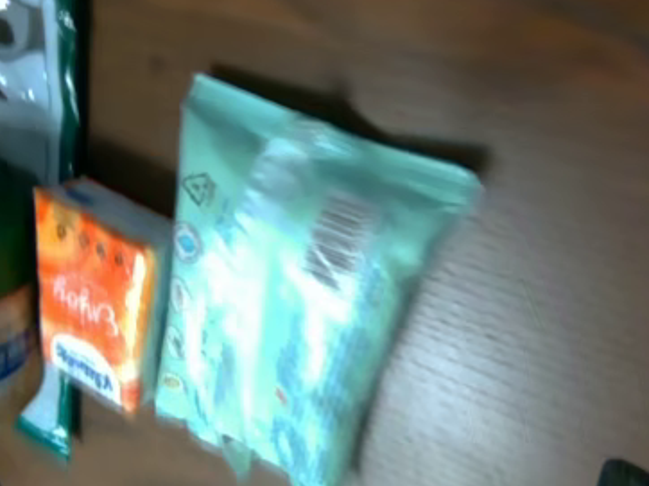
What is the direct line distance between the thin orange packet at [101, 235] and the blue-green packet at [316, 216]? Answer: 7.5 cm
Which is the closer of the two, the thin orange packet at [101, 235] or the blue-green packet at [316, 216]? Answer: the blue-green packet
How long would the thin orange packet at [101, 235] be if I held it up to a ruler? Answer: 8.1 cm
